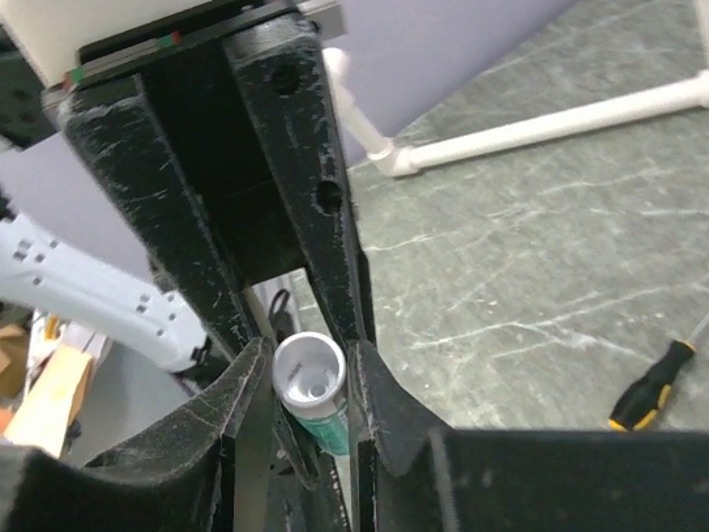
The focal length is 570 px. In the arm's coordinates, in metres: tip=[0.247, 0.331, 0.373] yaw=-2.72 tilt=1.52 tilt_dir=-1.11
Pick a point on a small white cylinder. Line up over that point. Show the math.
Small white cylinder: pixel (310, 366)
Going straight down, the gripper lands at: (316, 350)
Error right in the image ≈ -0.001 m
Error up in the image ≈ -0.004 m
Image right, in the arm's axes = (cos(yaw), sin(yaw)) = (cos(-2.72), sin(-2.72)) = (-0.912, -0.409)
Image up, in the arm's axes = (-sin(yaw), cos(yaw)) = (0.409, -0.912)
Move = error right * image right + error up * image up = -0.001 * (-0.912, -0.409) + (-0.004) * (0.409, -0.912) = (-0.001, 0.004) m
New position = tip + move = (0.247, 0.331) + (-0.001, 0.004) = (0.246, 0.335) m
Length of the move = sqrt((-0.001)^2 + 0.004^2) = 0.004 m
Lined up already (within 0.02 m)? 0.004 < 0.02, so yes
